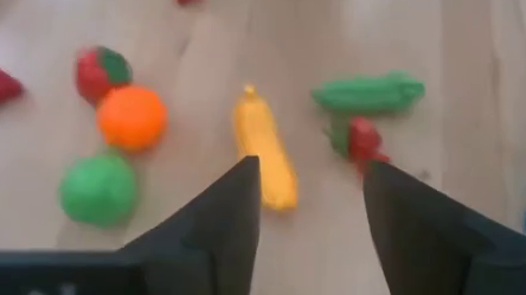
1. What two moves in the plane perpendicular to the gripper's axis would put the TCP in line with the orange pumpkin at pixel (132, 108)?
left by 12.0 cm, down by 4.0 cm
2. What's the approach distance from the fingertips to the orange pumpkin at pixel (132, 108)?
18.1 cm
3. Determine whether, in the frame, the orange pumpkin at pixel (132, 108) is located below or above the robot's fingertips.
above
